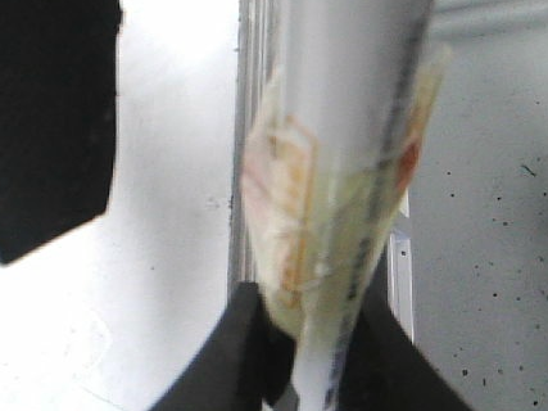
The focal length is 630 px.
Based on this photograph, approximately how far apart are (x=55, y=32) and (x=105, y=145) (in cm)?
2.5

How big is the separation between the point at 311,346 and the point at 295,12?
0.171ft

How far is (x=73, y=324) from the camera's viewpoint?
0.630 ft

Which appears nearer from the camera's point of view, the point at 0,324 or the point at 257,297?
the point at 257,297

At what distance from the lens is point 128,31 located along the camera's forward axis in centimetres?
20.9

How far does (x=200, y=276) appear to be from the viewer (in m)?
0.210

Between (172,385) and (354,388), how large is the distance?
30mm

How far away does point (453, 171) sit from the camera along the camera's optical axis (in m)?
1.038

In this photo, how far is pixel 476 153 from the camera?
1028 mm

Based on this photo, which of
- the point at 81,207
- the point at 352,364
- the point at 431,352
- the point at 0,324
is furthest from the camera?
the point at 431,352

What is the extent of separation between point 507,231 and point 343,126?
3.188 ft

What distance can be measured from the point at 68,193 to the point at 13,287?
0.086 metres

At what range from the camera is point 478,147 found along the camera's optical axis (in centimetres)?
103.0

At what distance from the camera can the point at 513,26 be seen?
3.431ft

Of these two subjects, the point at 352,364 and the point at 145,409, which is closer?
the point at 352,364

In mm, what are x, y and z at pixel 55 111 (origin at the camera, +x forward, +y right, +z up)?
(99, -33, 15)

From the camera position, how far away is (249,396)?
0.269 feet

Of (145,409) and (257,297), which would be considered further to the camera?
(145,409)

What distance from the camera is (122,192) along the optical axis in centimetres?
20.3

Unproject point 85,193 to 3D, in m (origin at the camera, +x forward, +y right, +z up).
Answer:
(0.117, -0.034, 0.002)

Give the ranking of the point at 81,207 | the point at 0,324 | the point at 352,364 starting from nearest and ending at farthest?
the point at 352,364
the point at 81,207
the point at 0,324

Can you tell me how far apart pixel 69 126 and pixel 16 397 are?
11.0 cm

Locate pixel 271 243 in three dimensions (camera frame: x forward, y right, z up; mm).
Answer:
(104, 0, -6)
